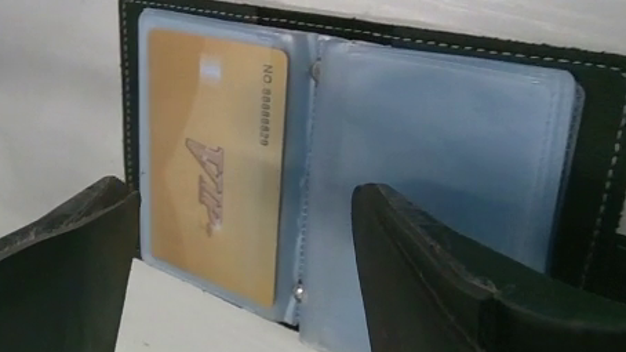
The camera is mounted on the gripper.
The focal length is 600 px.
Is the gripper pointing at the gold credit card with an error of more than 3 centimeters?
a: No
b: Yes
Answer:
a
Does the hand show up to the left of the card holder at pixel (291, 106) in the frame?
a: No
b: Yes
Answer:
b
